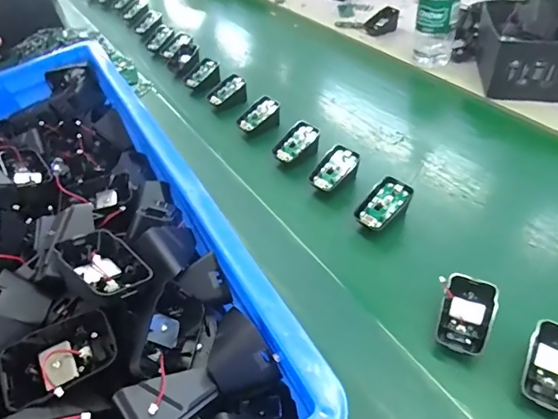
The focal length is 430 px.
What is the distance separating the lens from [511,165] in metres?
0.73

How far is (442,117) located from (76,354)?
698mm

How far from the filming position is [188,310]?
328mm

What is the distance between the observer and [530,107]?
0.66 m

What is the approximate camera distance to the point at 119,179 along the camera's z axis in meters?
0.44

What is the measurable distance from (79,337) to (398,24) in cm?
87.4

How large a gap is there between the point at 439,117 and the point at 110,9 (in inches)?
37.75

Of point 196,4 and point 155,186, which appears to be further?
point 196,4

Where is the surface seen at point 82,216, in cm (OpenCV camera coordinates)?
(-15.8, 0.5, 35.0)

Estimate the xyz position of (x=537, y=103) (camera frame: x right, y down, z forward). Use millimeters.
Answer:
(394, -161, 663)

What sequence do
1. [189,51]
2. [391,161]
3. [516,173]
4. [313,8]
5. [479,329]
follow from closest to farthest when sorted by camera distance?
1. [479,329]
2. [391,161]
3. [516,173]
4. [189,51]
5. [313,8]

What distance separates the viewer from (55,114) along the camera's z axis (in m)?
0.63

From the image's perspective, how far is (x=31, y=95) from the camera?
64.7 centimetres

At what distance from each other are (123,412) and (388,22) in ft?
2.86

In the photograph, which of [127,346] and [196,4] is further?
[196,4]

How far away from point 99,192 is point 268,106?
32.4 cm

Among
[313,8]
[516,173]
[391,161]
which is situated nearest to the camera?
[391,161]

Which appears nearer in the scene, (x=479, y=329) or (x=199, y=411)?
(x=199, y=411)

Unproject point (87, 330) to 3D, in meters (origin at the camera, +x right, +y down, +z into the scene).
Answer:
(-0.133, 0.083, 0.300)

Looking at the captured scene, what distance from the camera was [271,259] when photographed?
52.2 cm

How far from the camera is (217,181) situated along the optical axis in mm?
586

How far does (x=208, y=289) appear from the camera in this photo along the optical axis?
340mm

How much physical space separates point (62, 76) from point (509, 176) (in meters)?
0.72
